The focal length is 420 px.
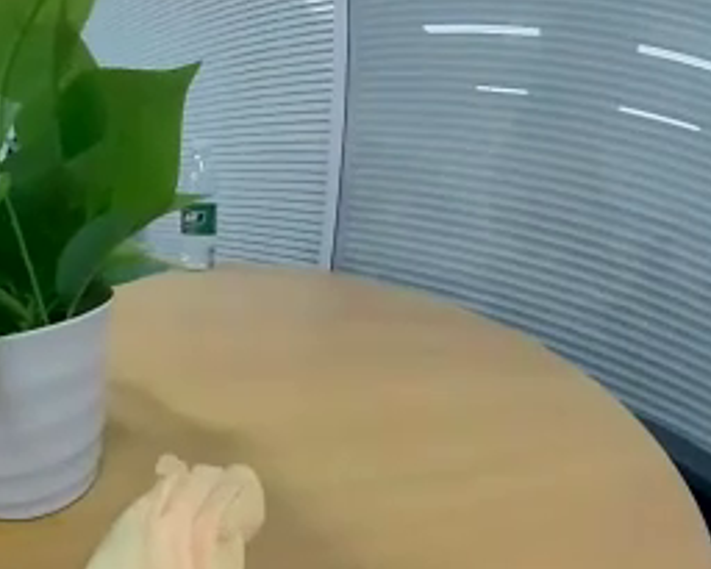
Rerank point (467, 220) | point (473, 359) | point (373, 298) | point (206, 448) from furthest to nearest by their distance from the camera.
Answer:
point (467, 220) > point (373, 298) > point (473, 359) > point (206, 448)

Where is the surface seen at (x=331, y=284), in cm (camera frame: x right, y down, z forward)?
(-4.0, 0.0, 76.3)

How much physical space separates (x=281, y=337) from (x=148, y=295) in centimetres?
23.9

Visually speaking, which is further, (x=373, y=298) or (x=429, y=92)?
(x=429, y=92)

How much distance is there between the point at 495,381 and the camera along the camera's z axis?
17.11 inches

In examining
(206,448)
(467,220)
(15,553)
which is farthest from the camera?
(467,220)

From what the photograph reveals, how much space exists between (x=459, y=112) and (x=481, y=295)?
348 mm

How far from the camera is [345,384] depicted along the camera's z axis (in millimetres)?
359

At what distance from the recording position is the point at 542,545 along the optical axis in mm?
213

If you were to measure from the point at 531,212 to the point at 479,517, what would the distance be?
724 millimetres

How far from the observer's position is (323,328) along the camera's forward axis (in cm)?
49.9

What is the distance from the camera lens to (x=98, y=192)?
130 mm

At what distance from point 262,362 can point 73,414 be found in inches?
9.44

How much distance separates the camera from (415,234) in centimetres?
94.6

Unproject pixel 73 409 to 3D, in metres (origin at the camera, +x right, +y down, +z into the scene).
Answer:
(-0.110, 0.046, 0.137)

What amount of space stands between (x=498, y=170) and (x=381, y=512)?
30.70 inches

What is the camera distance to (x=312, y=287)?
71.4cm

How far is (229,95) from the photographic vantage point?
107.6 centimetres

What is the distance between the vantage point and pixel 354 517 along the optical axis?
0.649 feet

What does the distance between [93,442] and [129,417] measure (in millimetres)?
87

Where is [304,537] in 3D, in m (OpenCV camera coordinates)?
(-0.016, 0.115, 0.175)

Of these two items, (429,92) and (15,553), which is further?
(429,92)

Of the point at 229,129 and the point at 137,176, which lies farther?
the point at 229,129
